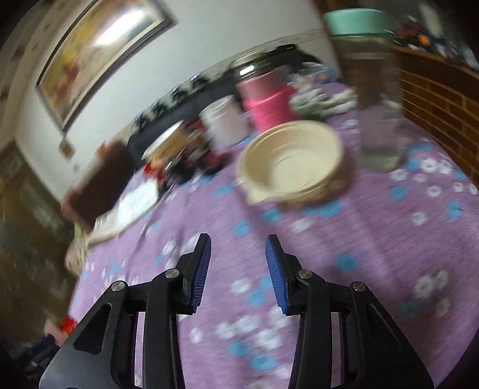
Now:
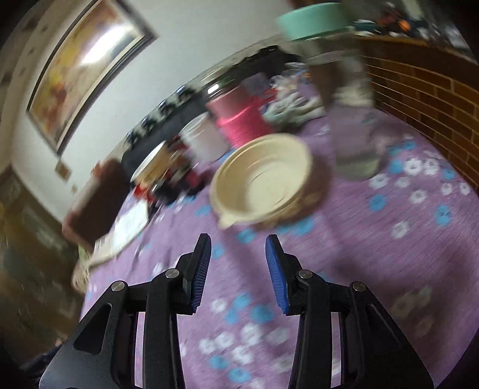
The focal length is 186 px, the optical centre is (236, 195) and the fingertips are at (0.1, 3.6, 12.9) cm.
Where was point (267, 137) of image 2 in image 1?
[296, 123]
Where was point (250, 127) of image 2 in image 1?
[280, 112]
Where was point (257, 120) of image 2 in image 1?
[286, 106]
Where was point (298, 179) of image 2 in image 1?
[327, 165]
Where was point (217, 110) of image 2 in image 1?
[248, 92]
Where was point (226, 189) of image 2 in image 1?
[255, 166]
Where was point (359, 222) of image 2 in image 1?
[383, 209]
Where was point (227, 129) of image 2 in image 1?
[256, 112]
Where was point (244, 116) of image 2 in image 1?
[276, 100]
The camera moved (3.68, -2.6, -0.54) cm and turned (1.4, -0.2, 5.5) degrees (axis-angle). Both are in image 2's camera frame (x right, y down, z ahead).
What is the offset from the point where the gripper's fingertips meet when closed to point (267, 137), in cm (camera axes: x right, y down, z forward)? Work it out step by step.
In image 1: (296, 123)
Lens distortion: too large to triangulate
Depth by eye ≈ 27.2 cm
Right of the camera ≈ 4.6 cm
Down from the camera ≈ -8.9 cm
From the fingertips = (right, down, depth) - fingertips = (4.6, -8.9, 27.2) - (0.1, 3.6, 12.9) = (4.5, -12.5, 14.3) cm
Is that point where the fingertips would close? no
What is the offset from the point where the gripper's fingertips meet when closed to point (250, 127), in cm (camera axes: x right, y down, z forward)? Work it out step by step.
In image 1: (280, 112)
Lens distortion: too large to triangulate
Depth by eye ≈ 28.8 cm
Right of the camera ≈ 2.3 cm
Down from the camera ≈ -11.1 cm
From the fingertips = (right, down, depth) - fingertips = (2.3, -11.1, 28.8) - (0.1, 3.6, 12.9) = (2.2, -14.7, 15.9) cm
Is that point where the fingertips would close? no
